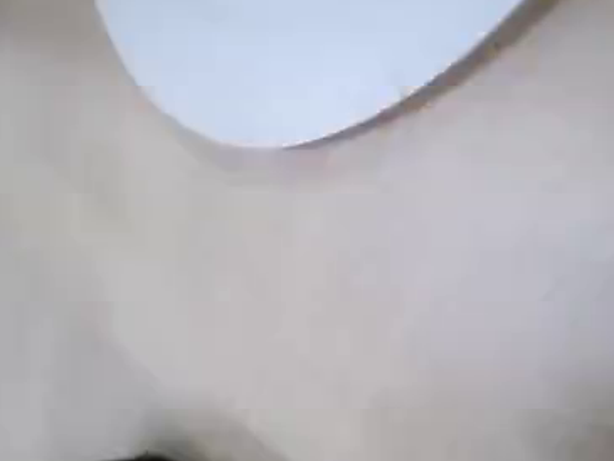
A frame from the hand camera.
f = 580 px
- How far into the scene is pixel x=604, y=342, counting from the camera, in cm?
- Roughly 12.4cm from the viewpoint.
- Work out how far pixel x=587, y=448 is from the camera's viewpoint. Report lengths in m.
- I'd say 0.125m.
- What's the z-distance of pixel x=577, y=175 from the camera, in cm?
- 12.7cm.
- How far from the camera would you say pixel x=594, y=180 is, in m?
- Maybe 0.125m.
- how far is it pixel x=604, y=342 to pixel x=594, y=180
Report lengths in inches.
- Close to 1.2in.
